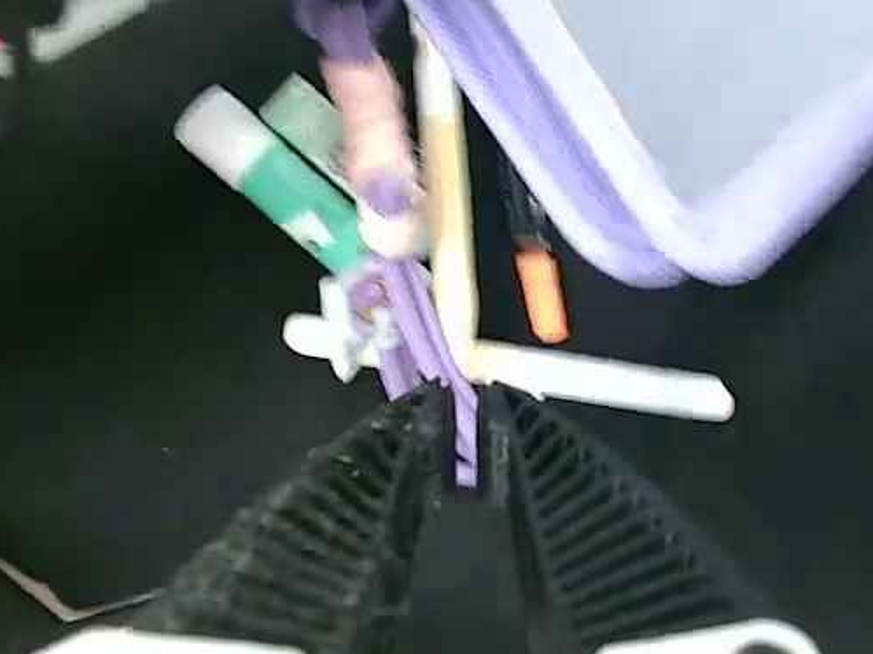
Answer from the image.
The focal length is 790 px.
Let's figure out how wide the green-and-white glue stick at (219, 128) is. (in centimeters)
about 1.8 cm
